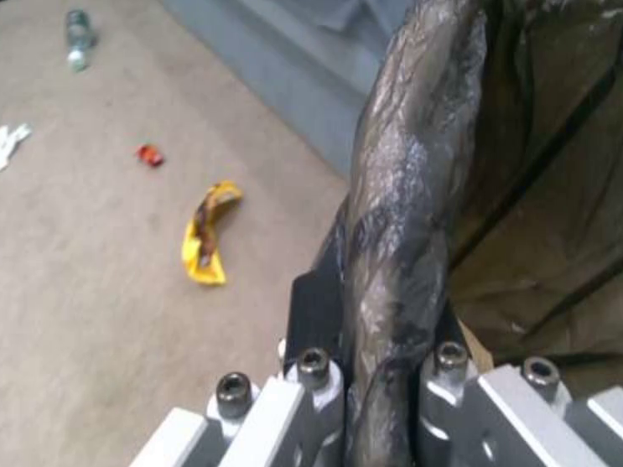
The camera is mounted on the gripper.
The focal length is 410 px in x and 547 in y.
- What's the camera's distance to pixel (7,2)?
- 52.0 inches
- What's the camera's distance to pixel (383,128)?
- 5.0 inches
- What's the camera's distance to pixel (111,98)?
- 38.3 inches
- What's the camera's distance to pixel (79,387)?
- 21.8 inches
